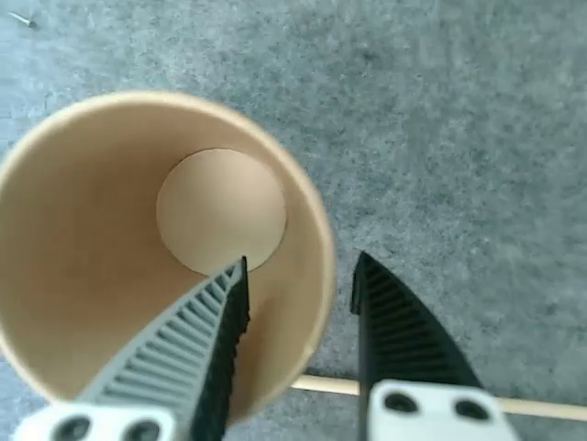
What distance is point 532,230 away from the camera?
0.175 meters

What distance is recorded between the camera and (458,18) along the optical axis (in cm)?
16.0

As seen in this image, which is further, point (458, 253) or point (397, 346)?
point (458, 253)

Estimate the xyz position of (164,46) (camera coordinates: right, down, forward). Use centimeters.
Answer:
(-5.3, -7.3, 17.4)

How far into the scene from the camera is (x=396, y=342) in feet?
0.313

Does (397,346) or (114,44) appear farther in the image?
(114,44)

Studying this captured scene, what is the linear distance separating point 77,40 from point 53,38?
11 millimetres

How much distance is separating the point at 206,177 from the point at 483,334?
13.9 cm

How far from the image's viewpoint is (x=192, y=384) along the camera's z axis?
0.085 m

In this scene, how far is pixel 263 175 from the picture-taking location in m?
0.177

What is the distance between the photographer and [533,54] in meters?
0.162

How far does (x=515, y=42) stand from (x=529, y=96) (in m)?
0.022

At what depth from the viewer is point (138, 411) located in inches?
2.97

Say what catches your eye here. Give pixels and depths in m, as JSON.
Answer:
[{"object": "upright cup", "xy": [221, 211], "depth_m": 0.181}]

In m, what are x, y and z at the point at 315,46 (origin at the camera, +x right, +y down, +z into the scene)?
(0.009, -0.071, 0.167)

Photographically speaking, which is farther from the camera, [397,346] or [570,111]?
[570,111]

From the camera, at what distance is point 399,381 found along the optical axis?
0.084 meters
